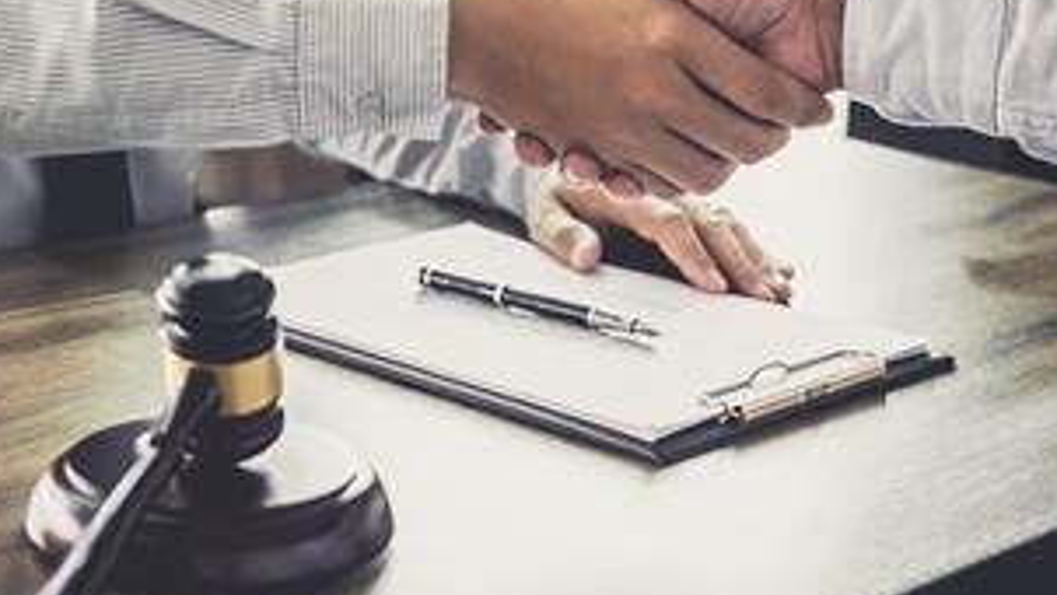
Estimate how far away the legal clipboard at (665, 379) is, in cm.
112.5
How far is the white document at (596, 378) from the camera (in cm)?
112.5
